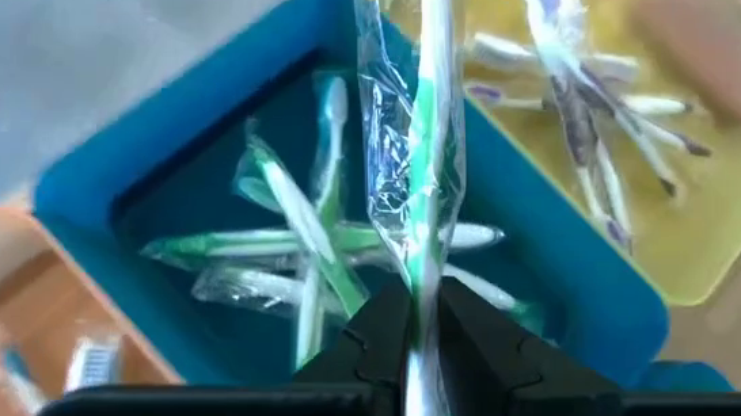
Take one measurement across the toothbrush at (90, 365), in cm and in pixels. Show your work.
Real size ≈ 2.3 cm
Opposite edges: (69, 365), (120, 365)
Size in pixels = 120 - 69 = 51 px
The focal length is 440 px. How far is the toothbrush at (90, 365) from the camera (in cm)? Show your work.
Depth = focal length * real size / size in pixels = 440 * 2.3 / 51 = 19.8 cm
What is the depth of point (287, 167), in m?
0.262
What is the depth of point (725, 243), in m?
0.298
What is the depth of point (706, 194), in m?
0.301
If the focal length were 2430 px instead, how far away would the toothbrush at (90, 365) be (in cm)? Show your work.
Depth = focal length * real size / size in pixels = 2430 * 2.3 / 51 = 109.6 cm
